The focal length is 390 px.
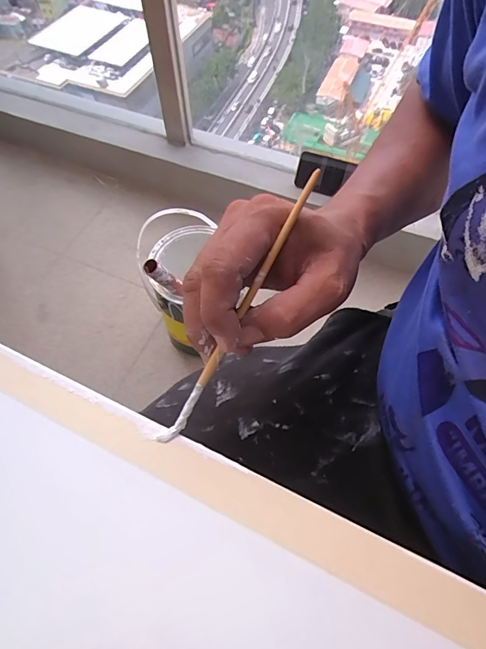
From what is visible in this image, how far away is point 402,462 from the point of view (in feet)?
0.897

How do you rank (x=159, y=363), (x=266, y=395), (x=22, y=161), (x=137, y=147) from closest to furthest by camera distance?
(x=266, y=395) < (x=159, y=363) < (x=137, y=147) < (x=22, y=161)

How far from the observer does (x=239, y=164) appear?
88.6cm

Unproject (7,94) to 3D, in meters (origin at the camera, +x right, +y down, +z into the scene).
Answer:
(-0.642, -0.627, 1.021)

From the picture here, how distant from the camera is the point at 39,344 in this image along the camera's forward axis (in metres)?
0.784

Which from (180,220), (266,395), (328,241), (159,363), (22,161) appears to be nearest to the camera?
(328,241)

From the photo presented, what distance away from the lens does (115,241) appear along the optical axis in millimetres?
924

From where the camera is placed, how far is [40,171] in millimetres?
1066

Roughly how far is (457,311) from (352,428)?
4.73 inches

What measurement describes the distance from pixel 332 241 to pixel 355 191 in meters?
0.092

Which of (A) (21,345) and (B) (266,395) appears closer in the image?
(B) (266,395)

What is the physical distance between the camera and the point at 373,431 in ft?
0.984

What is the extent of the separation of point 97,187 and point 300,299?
979 millimetres

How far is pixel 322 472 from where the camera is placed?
283mm

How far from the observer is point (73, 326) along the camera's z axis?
2.630 ft

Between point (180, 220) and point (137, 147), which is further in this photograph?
point (137, 147)

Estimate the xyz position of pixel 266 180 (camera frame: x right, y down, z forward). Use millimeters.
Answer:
(53, -332, 873)

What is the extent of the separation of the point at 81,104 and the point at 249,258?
104.2 centimetres

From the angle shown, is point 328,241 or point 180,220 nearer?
point 328,241

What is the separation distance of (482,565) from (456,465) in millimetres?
57

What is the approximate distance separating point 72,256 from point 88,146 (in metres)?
0.282

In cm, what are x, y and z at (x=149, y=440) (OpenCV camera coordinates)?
(-5.4, 6.6, 22.6)

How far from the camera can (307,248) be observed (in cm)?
22.1
